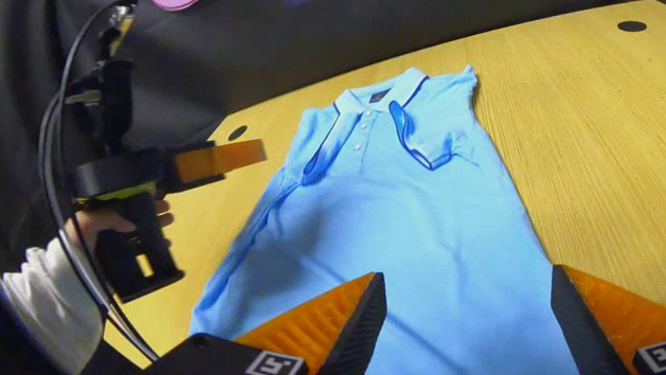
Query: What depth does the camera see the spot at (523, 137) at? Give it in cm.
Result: Roughly 31.8 cm.
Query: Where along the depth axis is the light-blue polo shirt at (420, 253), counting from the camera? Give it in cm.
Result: Its depth is about 28.7 cm.
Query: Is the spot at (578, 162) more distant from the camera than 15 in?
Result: no
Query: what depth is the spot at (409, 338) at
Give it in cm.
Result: That's 23.9 cm.
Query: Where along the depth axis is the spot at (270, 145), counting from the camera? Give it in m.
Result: About 0.599 m from the camera.
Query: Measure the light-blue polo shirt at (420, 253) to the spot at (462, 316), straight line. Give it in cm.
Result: About 7.6 cm, straight-line.
